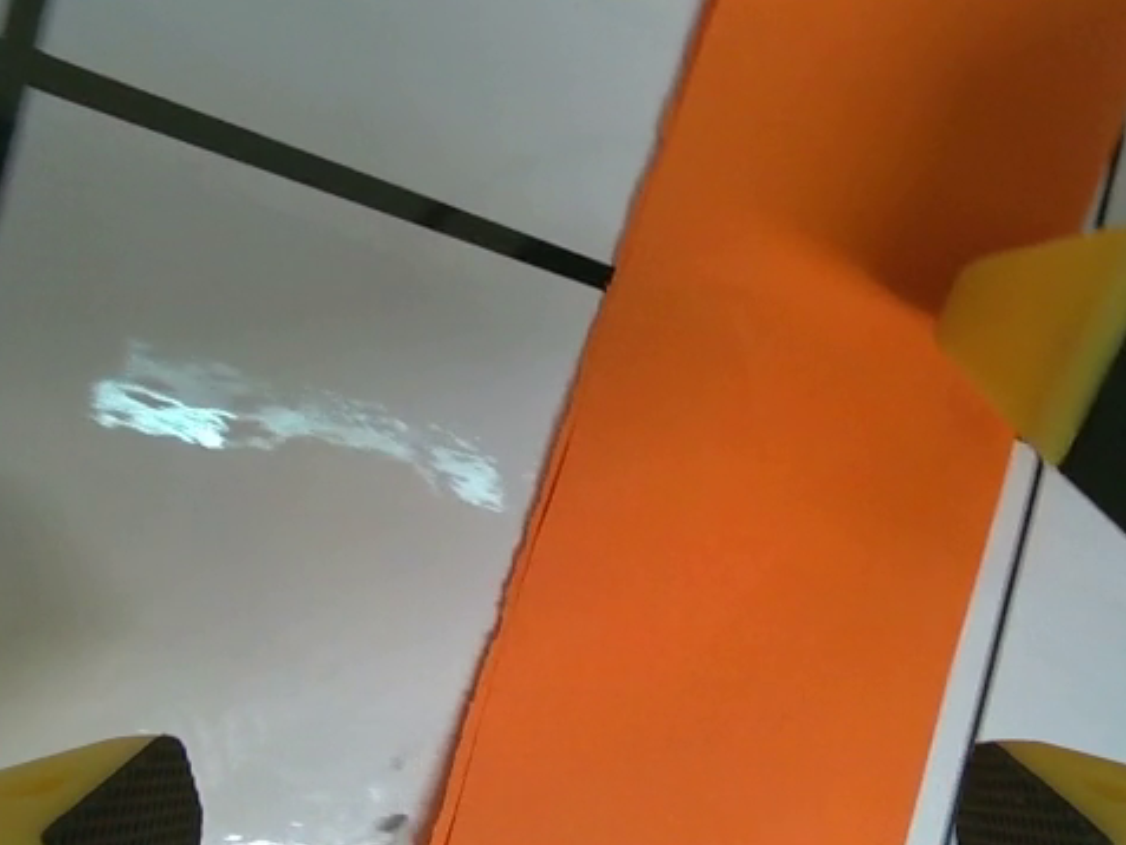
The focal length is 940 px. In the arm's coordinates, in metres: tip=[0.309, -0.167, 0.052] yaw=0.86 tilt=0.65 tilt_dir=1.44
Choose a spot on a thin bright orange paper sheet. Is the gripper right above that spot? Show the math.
Thin bright orange paper sheet: pixel (697, 737)
Spot straight below the gripper: (406, 653)
Gap right in the image ≈ 0.053 m
Gap up in the image ≈ -0.025 m
Image right, in the arm's axes = (cos(yaw), sin(yaw)) = (cos(0.86), sin(0.86)) = (0.652, 0.758)
Image up, in the arm's axes = (-sin(yaw), cos(yaw)) = (-0.758, 0.652)
Move = gap right × image right + gap up × image up = 0.053 × (0.652, 0.758) + (-0.025) × (-0.758, 0.652) = (0.054, 0.024) m
New position = tip + move = (0.309, -0.167) + (0.054, 0.024) = (0.363, -0.143) m
Distance to move = √(0.054² + 0.024²) = 0.059 m
Lined up (within 0.02 m)? 0.059 ≥ 0.02, so no
